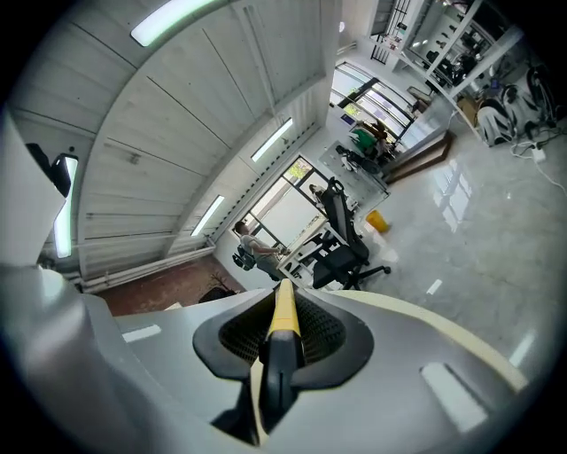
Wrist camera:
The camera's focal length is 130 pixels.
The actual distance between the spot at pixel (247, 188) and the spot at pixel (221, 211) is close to 1.03 m.
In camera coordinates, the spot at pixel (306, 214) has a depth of 3.73 m.
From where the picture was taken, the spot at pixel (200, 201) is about 2.34 m away.
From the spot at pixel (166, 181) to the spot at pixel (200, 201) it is 0.77 m.
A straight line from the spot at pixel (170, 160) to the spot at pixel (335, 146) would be 3.61 m long.
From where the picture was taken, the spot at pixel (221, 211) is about 3.56 m away.
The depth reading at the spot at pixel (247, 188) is 3.83 m.
